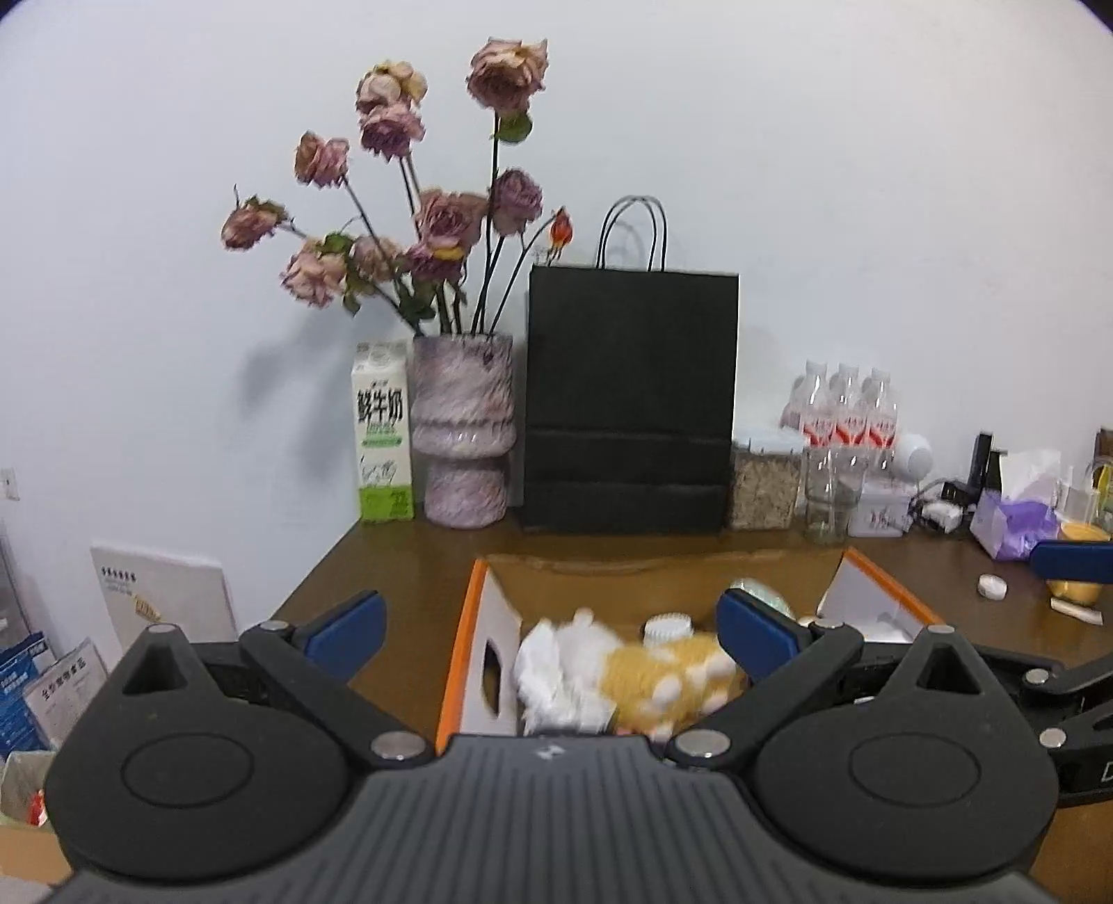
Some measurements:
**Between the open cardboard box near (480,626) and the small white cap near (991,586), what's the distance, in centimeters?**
Close to 57.3 centimeters.

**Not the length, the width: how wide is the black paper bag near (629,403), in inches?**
Maybe 10.0 inches.

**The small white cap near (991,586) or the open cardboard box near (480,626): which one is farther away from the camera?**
The small white cap is farther.

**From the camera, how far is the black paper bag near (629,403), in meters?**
The black paper bag near (629,403) sits about 0.615 meters away.

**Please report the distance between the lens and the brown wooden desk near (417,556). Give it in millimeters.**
Close to 572 millimeters.

